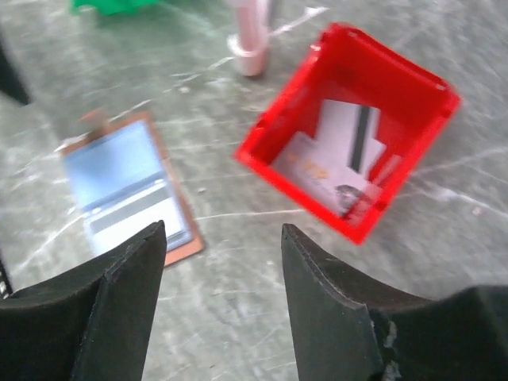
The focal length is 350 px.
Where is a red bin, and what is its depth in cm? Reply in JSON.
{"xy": [290, 95], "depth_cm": 27.7}
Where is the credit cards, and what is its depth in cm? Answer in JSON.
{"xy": [336, 139], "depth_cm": 34.1}
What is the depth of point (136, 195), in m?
0.346
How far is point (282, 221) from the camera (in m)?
0.340
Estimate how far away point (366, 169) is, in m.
0.335
